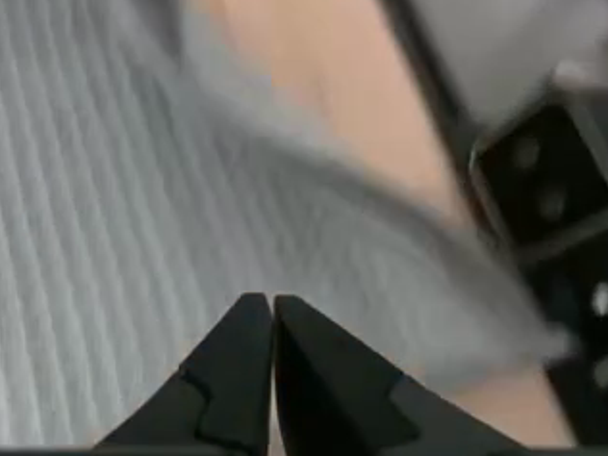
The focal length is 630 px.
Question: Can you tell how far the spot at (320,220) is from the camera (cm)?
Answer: 20.4 centimetres.

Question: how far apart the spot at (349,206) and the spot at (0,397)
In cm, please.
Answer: 12.1 centimetres.

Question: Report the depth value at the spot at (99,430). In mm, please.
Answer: 150 millimetres.

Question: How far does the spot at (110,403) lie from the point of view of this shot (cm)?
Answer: 15.4 centimetres.

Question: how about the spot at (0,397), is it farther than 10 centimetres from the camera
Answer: Yes.

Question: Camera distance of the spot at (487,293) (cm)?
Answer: 21.8 centimetres.

